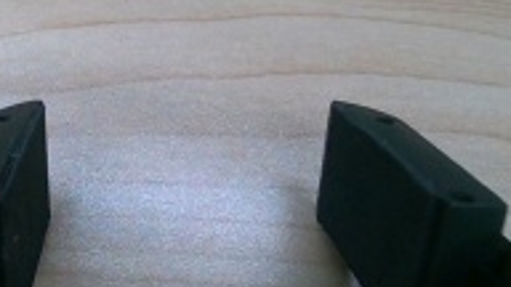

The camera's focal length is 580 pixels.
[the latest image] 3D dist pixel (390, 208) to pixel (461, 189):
0.4 inches
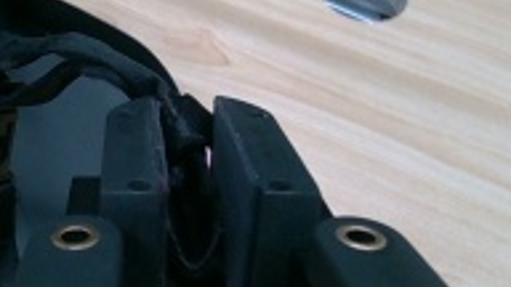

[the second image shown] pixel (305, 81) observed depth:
12.1 inches
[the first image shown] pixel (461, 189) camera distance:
2.9 inches
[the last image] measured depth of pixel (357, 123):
11.6 inches
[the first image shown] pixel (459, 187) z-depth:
3.0 inches
